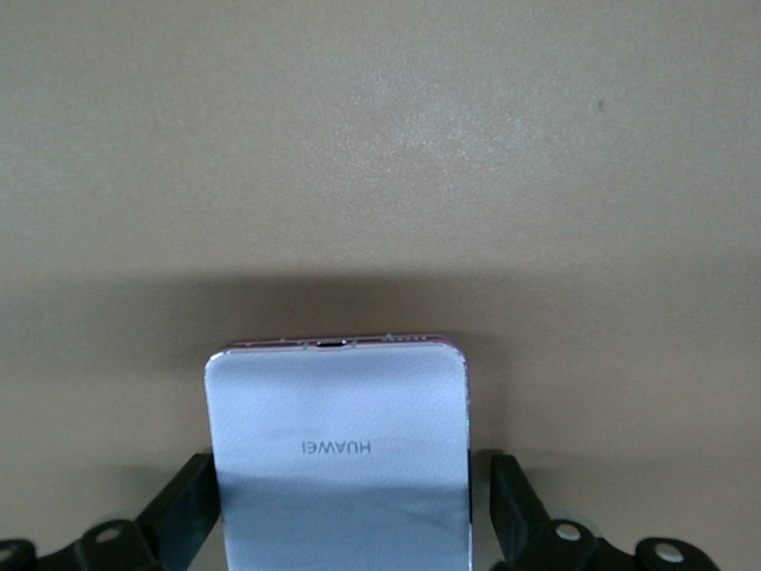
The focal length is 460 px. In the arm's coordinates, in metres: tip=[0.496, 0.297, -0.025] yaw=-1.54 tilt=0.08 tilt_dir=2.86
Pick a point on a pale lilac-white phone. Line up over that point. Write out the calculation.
Pale lilac-white phone: at (339, 434)
Where the gripper would land: (355, 465)
Offset right in the image ≈ -0.001 m
Offset up in the image ≈ 0.028 m
Image right, in the arm's axes = (cos(yaw), sin(yaw)) = (cos(-1.54), sin(-1.54)) = (0.031, -1.000)
Image up, in the arm's axes = (-sin(yaw), cos(yaw)) = (1.000, 0.031)
Move = offset right × image right + offset up × image up = -0.001 × (0.031, -1.000) + 0.028 × (1.000, 0.031) = (0.028, 0.002) m
New position = tip + move = (0.496, 0.297) + (0.028, 0.002) = (0.524, 0.299) m
Length of the move = √(0.028² + 0.002²) = 0.028 m
Lined up before moving (within 0.02 m)? 0.028 ≥ 0.02, so no
